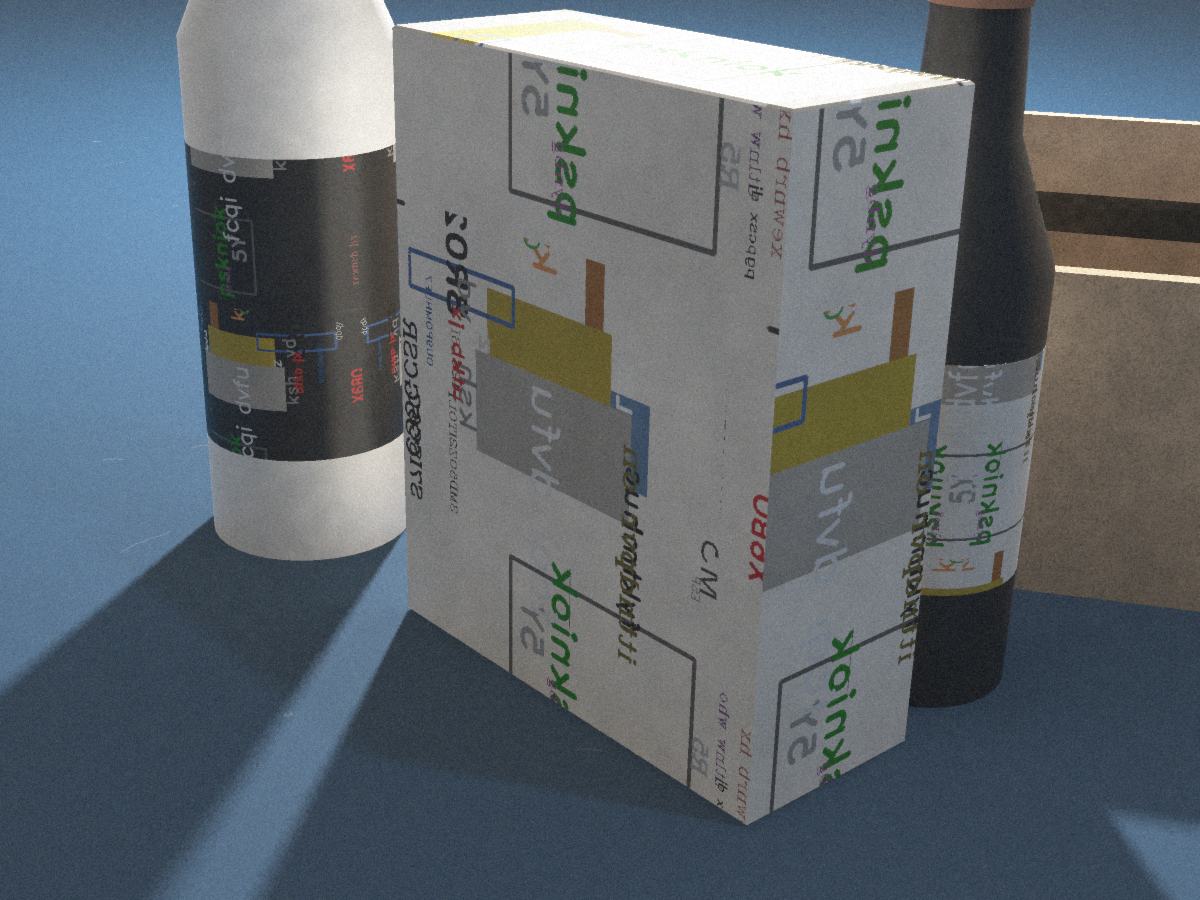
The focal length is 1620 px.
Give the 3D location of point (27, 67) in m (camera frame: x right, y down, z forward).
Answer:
(-0.557, -0.372, 1.580)

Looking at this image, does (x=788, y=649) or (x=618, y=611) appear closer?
(x=788, y=649)

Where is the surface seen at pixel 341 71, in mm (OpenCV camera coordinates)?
(-86, -126, 542)

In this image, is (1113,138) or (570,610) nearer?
(570,610)

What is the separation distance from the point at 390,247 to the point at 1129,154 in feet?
1.36

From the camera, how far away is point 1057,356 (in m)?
0.56

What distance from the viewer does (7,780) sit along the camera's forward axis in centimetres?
46.8

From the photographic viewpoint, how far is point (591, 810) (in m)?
0.46

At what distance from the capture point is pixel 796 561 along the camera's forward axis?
0.43m

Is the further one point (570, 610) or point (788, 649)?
point (570, 610)

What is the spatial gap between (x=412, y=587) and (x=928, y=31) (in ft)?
0.82

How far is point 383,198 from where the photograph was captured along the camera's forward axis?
1.874 ft

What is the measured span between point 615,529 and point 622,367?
5.0 cm

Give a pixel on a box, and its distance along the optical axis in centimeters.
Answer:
(677,379), 43.2 centimeters

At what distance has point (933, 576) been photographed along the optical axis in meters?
0.50

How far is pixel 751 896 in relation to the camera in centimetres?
42.7

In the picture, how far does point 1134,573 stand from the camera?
58.1 cm

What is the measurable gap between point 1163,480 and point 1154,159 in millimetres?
297
